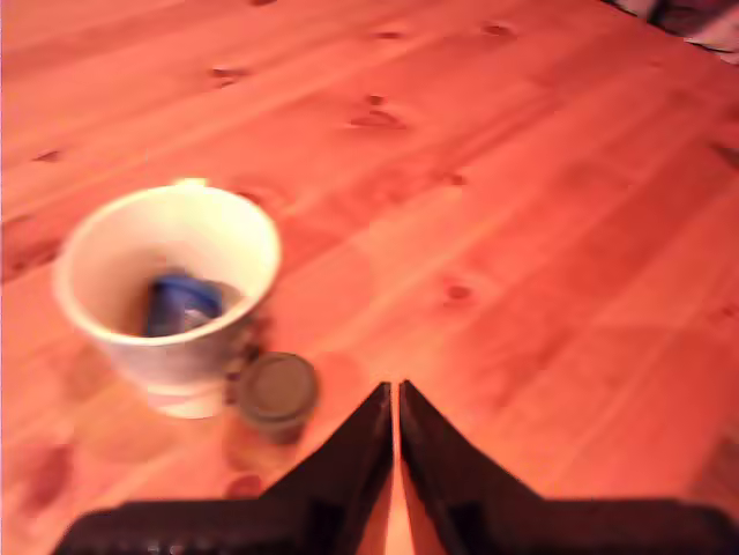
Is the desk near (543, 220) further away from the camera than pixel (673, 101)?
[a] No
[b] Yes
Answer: [a]
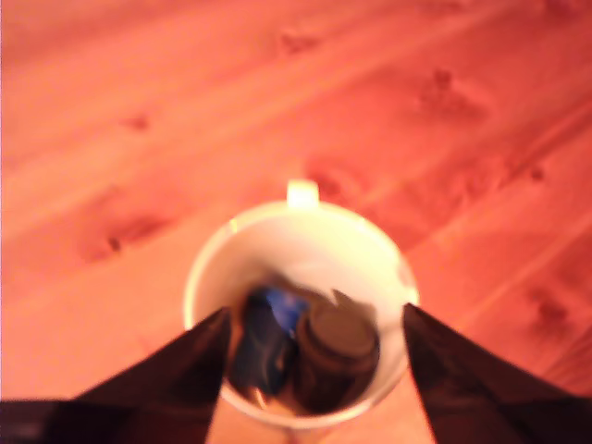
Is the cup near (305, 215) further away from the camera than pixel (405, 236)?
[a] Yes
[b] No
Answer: [b]
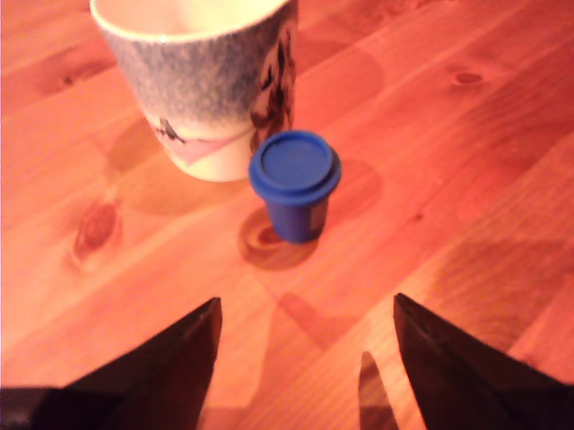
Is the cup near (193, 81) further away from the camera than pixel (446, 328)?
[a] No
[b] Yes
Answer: [b]
